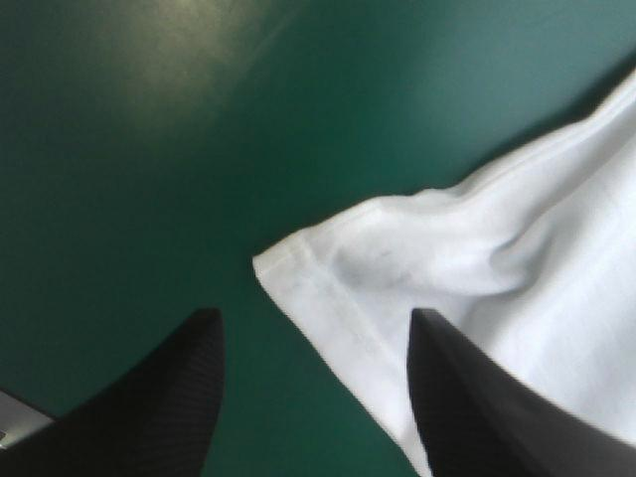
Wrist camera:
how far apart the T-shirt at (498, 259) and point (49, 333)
around 16.7 cm

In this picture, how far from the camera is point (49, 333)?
around 19.1 cm

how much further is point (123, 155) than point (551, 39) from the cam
around 2.6 cm

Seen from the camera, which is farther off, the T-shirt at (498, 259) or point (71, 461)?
the T-shirt at (498, 259)

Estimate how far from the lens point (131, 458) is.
around 6.4 cm

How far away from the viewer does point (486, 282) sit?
around 15.7 cm

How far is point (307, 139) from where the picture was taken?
around 15.6 cm

